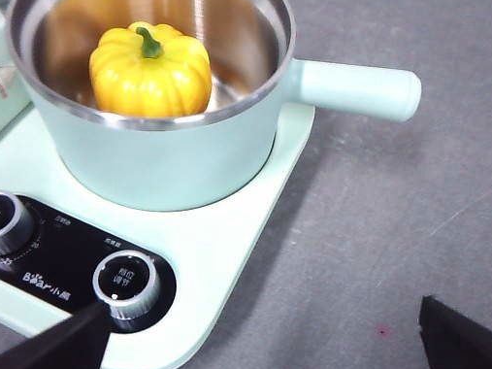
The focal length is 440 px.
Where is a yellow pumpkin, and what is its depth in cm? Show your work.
Position in the image: (149, 71)
Opposite edges: (89, 69), (210, 69)
Size in the image = 210 - 89 = 121 px
True size ≈ 7.5 cm
Depth = focal length · true size / size in the image = 440 · 7.5 / 121 = 27.3 cm
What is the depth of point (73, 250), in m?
0.261
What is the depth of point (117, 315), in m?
0.238
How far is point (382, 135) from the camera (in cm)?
41.5
